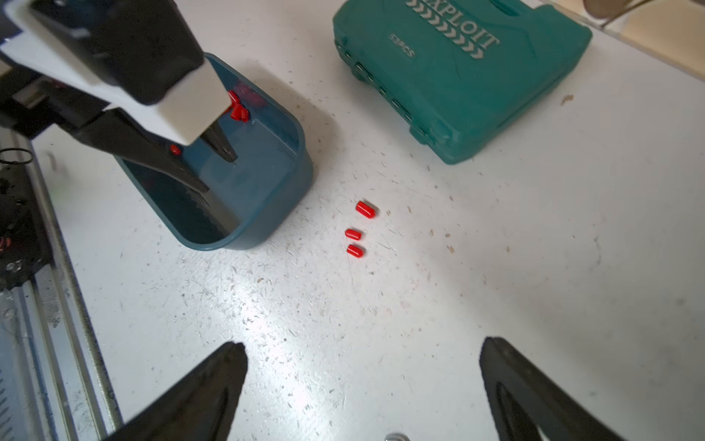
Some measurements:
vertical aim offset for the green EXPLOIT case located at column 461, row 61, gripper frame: 10.8 cm up.
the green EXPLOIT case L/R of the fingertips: Right.
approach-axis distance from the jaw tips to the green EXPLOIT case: 24.1 cm.
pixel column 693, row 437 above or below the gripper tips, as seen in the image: Below.
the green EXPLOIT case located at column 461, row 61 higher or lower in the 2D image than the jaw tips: Higher.
